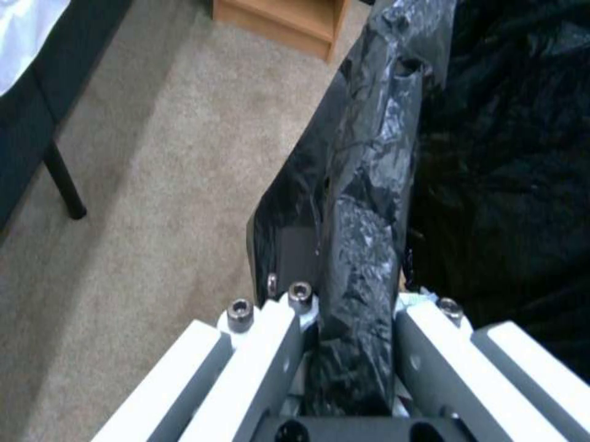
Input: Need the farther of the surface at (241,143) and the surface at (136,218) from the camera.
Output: surface at (241,143)
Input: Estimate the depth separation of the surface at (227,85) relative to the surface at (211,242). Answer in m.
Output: 0.193
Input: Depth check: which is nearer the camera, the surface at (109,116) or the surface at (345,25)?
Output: surface at (109,116)
